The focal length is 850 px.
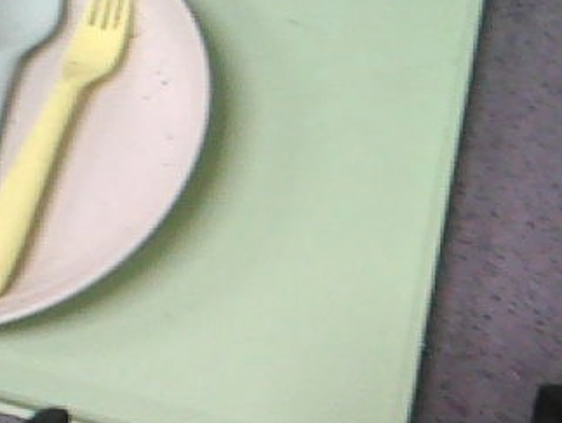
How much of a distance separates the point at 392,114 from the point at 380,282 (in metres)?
0.079

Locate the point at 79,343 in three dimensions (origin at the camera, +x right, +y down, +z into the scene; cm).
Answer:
(-7.8, 5.1, 33.3)

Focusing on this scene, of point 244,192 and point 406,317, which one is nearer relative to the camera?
point 406,317

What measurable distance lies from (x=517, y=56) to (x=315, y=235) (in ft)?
0.418

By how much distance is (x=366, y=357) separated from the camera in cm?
32.6

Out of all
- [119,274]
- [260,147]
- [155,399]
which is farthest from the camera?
[260,147]

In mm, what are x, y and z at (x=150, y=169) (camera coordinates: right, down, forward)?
(-55, -17, 360)

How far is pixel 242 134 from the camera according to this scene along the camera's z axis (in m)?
0.372

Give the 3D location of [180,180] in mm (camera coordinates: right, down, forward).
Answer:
(-39, -12, 332)

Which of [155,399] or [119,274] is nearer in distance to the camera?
[155,399]

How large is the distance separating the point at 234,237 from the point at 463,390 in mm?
109

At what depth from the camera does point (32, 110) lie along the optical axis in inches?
14.83

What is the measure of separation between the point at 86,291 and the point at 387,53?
6.64 inches

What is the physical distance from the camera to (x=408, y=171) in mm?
360

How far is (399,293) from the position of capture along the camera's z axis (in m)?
0.336

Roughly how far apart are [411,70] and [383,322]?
0.392 feet

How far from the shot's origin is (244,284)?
0.341 metres

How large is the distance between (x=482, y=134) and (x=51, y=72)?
19.2cm

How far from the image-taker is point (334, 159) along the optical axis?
36.5cm

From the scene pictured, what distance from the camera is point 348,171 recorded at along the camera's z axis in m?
0.362

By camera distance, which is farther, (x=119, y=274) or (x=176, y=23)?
(x=176, y=23)

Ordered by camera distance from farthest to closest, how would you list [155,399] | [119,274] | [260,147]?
1. [260,147]
2. [119,274]
3. [155,399]

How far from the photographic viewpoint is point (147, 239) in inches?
13.85
